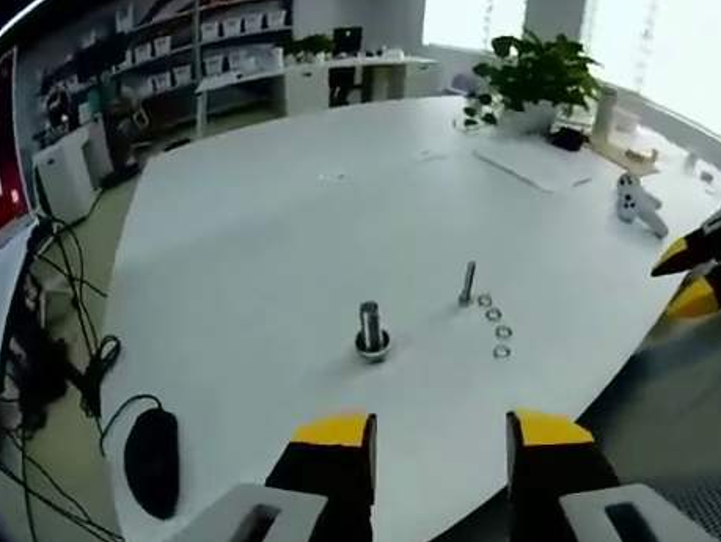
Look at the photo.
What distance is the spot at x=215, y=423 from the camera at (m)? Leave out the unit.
0.287
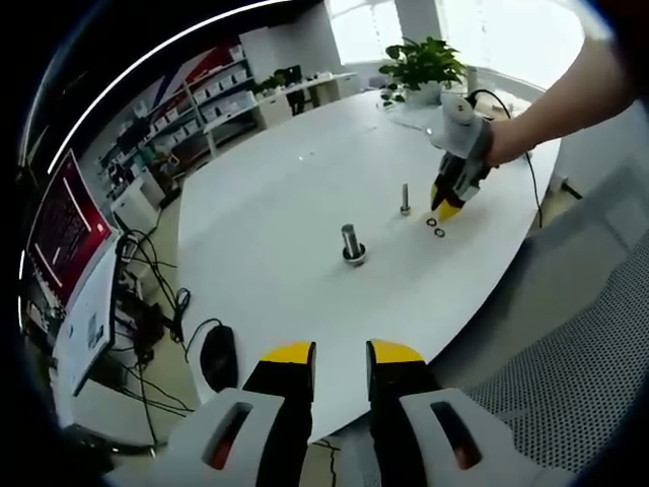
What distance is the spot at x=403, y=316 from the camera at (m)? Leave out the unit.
0.261
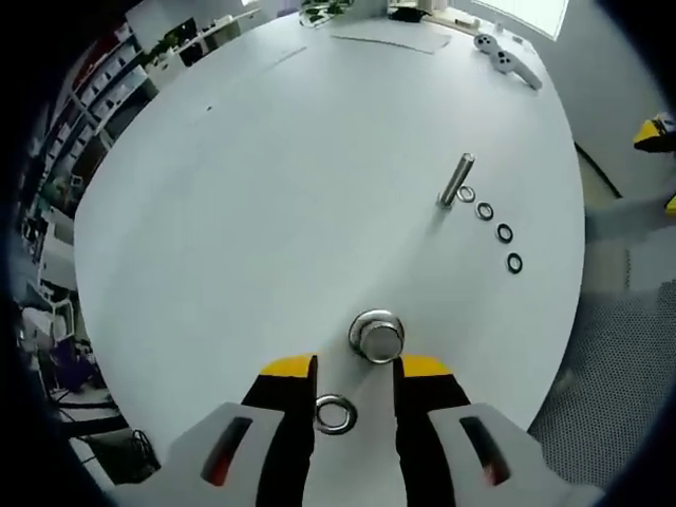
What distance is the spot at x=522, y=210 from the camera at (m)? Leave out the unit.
0.177
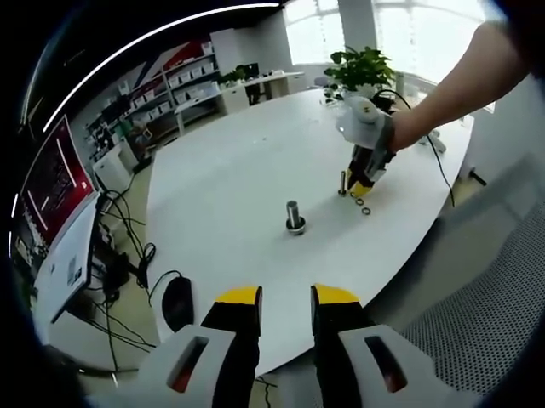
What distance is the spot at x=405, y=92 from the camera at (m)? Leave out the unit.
0.846
